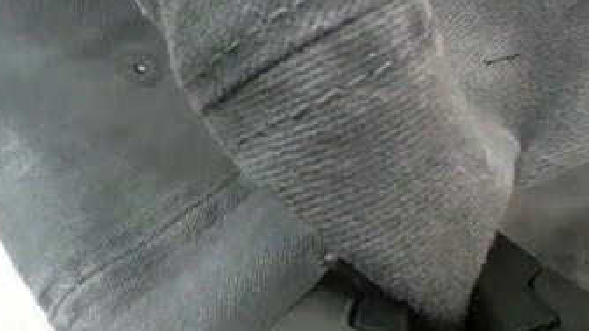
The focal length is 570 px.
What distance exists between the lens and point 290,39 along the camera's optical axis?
7.1 centimetres

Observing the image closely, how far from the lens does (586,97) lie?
0.087 metres

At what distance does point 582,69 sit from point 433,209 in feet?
0.129

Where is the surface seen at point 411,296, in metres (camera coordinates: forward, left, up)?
(0.072, -0.015, -0.017)

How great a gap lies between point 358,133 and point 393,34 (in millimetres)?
13

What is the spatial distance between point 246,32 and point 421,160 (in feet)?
0.090

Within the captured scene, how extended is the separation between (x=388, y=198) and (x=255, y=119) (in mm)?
20

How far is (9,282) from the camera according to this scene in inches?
10.00

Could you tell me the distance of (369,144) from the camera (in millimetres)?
71

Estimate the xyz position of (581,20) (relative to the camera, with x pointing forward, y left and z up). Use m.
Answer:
(0.086, -0.047, 0.024)

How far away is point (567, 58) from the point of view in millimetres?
88

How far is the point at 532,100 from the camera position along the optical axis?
0.298ft

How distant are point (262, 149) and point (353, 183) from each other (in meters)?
0.013

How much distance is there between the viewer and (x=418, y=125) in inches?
2.83

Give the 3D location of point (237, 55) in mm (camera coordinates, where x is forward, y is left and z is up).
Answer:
(73, 7, 14)

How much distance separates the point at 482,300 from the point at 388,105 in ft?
0.087

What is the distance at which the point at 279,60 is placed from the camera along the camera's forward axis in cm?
7.1

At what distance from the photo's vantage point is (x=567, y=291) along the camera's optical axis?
0.213 ft
